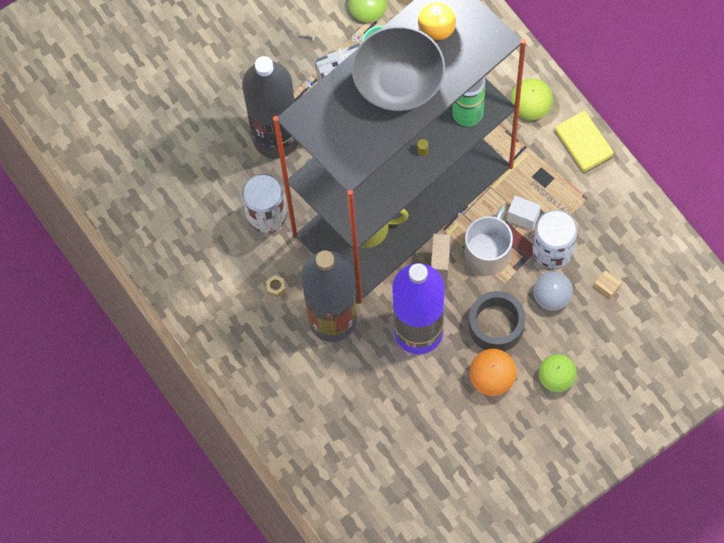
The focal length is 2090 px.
* **the block at (607, 284) to the sponge at (584, 142) straight line (metres):** 0.28
* **direct distance the bottle at (266, 103)–point (138, 144) (metres):** 0.35
* **the sponge at (584, 142) z-depth (metres):** 3.84
* **depth to the bottle at (266, 103) (metres):** 3.65
* **the box at (441, 255)/point (100, 532) closer to camera:** box at (441, 255)
* **the block at (607, 284) observed depth (metres):** 3.75
* **which farther point (605, 115) vs point (138, 144):** point (605, 115)
